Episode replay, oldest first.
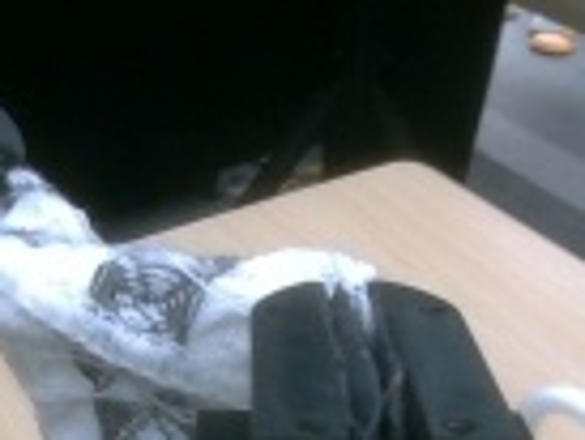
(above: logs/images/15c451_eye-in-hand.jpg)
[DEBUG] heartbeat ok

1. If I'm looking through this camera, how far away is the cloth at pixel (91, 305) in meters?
Roughly 0.12 m.
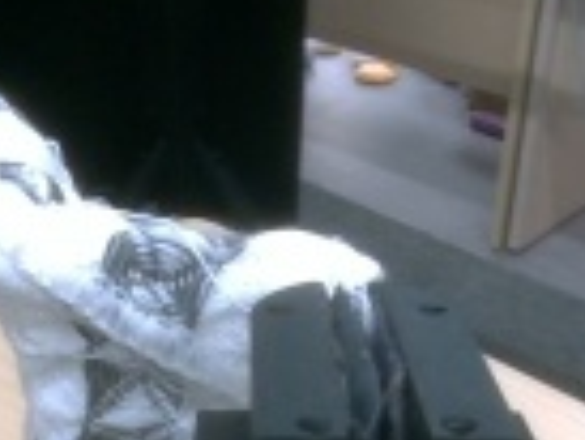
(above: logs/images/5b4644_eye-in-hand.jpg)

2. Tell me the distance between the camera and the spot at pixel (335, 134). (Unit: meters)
Roughly 2.44 m.
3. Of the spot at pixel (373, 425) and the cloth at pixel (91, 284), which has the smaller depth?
The spot at pixel (373, 425).
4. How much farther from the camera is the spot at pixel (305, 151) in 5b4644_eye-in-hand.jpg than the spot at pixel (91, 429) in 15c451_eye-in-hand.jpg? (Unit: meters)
2.23 m.
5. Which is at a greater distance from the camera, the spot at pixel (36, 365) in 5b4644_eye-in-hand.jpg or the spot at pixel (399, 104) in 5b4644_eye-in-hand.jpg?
The spot at pixel (399, 104) in 5b4644_eye-in-hand.jpg.
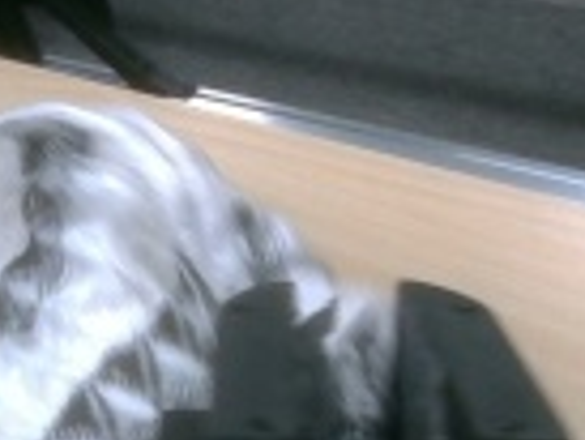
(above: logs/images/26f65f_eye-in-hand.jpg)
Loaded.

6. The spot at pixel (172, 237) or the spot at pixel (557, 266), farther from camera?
The spot at pixel (557, 266).
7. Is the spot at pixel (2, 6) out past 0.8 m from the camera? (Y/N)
Y.
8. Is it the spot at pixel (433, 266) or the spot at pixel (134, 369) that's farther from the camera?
The spot at pixel (433, 266).
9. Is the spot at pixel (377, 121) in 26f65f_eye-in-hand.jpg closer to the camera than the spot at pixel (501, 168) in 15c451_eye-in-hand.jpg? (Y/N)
Y.
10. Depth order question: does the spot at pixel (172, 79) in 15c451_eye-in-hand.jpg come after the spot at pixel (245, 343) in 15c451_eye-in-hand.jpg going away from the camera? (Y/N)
Y.
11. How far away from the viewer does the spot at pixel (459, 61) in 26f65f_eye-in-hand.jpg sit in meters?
Roughly 1.48 m.
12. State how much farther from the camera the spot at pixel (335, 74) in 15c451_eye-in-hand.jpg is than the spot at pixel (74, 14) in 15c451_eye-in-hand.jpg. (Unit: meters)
Roughly 0.37 m.
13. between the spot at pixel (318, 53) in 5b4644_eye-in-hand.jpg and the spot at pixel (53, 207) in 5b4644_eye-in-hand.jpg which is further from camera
The spot at pixel (318, 53) in 5b4644_eye-in-hand.jpg.
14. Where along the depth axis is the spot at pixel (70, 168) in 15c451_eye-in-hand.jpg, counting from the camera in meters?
Roughly 1.42 m.
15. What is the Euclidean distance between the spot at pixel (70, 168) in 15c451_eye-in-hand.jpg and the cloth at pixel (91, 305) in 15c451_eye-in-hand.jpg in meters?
Roughly 1.34 m.
